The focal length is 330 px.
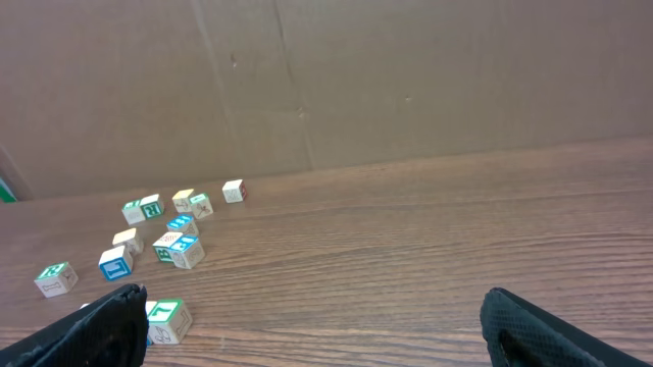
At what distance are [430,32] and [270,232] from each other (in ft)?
1.289

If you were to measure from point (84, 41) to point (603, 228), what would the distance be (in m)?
0.866

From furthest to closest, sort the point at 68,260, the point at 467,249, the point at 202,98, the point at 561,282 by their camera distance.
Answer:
the point at 202,98 > the point at 68,260 > the point at 467,249 > the point at 561,282

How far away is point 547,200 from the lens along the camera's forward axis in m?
0.419

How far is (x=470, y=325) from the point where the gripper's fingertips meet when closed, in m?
0.241

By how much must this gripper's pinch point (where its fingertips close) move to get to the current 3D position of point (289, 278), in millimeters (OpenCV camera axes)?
(-39, 76, 285)

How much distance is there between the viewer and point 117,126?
0.700 metres

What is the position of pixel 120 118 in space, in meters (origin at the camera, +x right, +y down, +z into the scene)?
(-0.424, -0.133, 0.688)

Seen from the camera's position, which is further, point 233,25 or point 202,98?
point 202,98

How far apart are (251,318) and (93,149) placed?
2.096 feet

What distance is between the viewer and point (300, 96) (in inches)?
23.40

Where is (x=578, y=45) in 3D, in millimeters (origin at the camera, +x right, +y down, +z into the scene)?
(381, -205, 491)

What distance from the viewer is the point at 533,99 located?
535 millimetres

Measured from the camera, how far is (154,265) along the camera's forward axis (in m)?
0.457

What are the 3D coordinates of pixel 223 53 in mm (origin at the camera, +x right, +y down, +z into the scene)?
(-176, -227, 583)

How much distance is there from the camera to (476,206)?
43.7cm

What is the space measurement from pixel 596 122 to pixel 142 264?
0.736 meters

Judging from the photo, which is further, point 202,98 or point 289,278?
point 202,98

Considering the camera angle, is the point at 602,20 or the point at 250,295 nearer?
the point at 250,295

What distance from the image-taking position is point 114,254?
1.458 feet

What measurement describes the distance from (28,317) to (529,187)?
670mm

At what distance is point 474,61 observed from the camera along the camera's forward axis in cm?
52.3

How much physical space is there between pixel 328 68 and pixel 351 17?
87 mm

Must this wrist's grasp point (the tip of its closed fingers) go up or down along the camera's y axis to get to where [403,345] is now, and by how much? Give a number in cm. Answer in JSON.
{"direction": "down", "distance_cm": 10.3}

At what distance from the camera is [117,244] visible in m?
0.472

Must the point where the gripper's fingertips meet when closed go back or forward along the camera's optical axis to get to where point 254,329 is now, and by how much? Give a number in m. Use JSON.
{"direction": "forward", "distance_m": 0.228}

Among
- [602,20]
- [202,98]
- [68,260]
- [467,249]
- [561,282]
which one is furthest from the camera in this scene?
[202,98]
